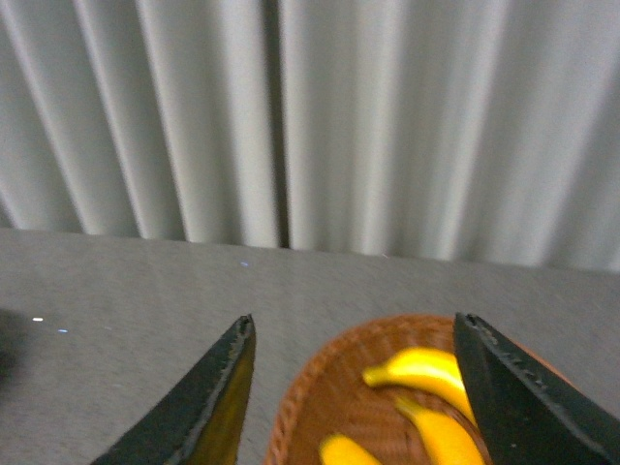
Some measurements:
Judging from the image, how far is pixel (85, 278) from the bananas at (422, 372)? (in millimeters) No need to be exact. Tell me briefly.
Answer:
Approximately 480 mm.
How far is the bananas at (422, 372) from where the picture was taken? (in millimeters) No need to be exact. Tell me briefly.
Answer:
Roughly 360 mm from the viewpoint.
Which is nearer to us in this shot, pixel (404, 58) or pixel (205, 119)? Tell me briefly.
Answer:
Pretty sure it's pixel (404, 58).
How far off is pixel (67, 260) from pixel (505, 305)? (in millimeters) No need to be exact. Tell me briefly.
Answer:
~643 mm
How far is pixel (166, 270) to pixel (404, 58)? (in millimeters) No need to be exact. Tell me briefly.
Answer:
Estimated: 435 mm.
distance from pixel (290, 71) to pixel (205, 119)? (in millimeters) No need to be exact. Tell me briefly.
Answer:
Just about 156 mm.
